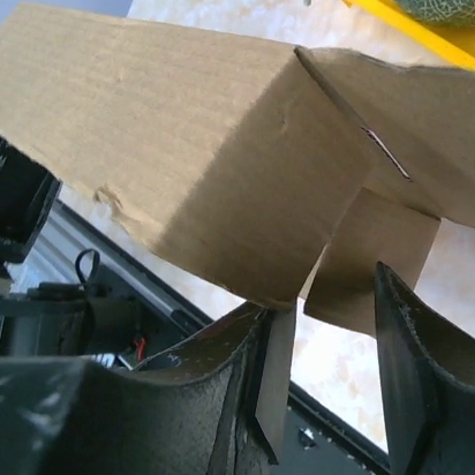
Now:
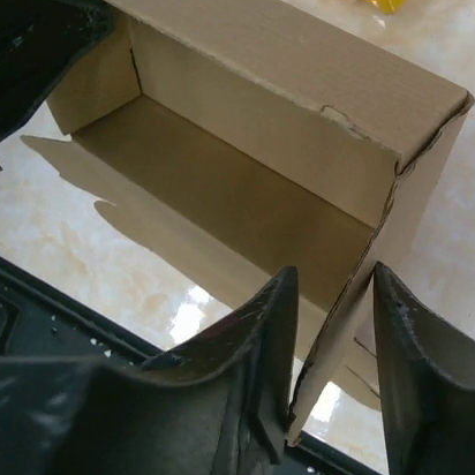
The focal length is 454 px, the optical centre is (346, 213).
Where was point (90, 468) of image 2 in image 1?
on the gripper
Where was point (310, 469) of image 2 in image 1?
out of view
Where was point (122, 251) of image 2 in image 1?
hidden
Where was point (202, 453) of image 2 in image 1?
on the gripper
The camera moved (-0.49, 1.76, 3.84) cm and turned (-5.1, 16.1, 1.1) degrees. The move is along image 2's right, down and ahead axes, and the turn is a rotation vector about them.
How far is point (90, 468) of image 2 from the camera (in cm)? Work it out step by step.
Same point in image 1: it moves with the camera, so can't triangulate
Depth by eye ~ 3.0 cm
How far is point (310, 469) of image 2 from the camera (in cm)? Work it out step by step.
Same point in image 1: out of view, so can't triangulate
Depth by eye ~ 32.0 cm
